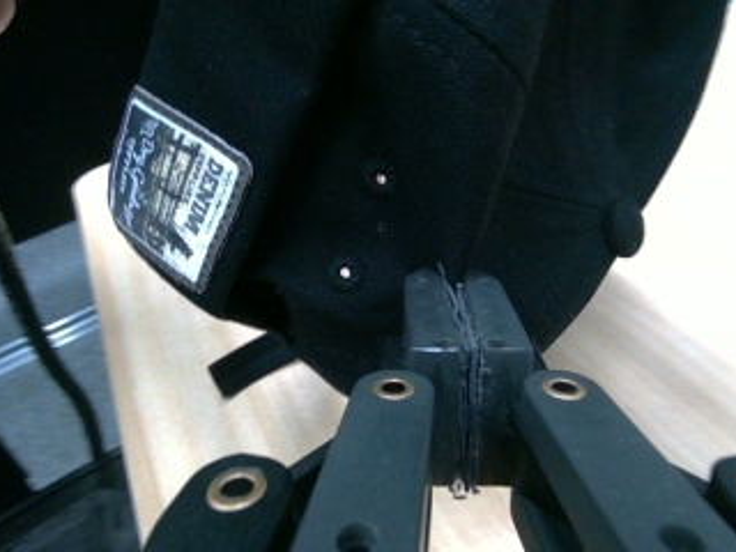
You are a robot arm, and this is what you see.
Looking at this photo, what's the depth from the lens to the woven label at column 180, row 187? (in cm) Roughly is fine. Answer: The woven label at column 180, row 187 lies at roughly 11 cm from the camera.
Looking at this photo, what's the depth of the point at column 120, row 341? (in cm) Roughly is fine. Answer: The point at column 120, row 341 lies at roughly 27 cm from the camera.
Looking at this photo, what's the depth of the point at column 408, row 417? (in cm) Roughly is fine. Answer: The point at column 408, row 417 lies at roughly 6 cm from the camera.
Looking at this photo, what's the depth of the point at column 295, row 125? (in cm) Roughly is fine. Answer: The point at column 295, row 125 lies at roughly 9 cm from the camera.
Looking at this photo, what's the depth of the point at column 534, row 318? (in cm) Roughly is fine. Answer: The point at column 534, row 318 lies at roughly 15 cm from the camera.
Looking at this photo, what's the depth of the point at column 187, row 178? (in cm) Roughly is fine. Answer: The point at column 187, row 178 lies at roughly 11 cm from the camera.
